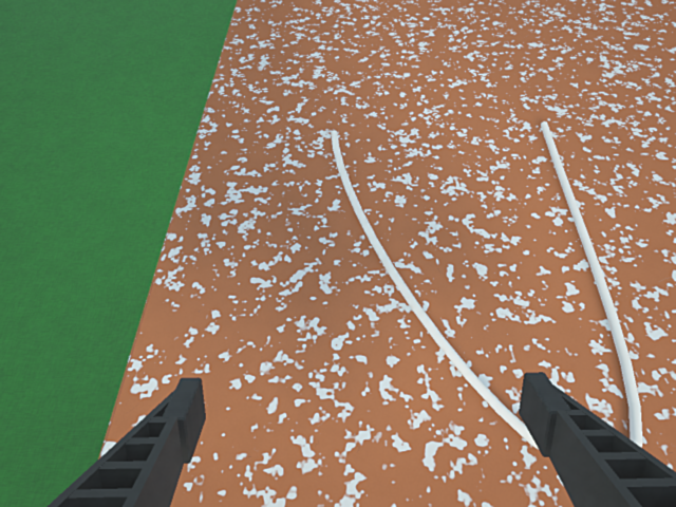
Input: Work out how much farther pixel (518,126) lies from the camera than pixel (241,249) does.
Output: 6.2 cm.
Input: Does pixel (145,192) appear deeper in the image than pixel (217,455)?
Output: Yes.
Input: How far off is pixel (254,179) from whoever took this picture?
Output: 28.6 cm.
Input: How far is pixel (513,413) from where the picture was taken?
Output: 19.2 cm.
Input: Pixel (254,179) from pixel (653,116), distance?
Output: 25.0 cm.
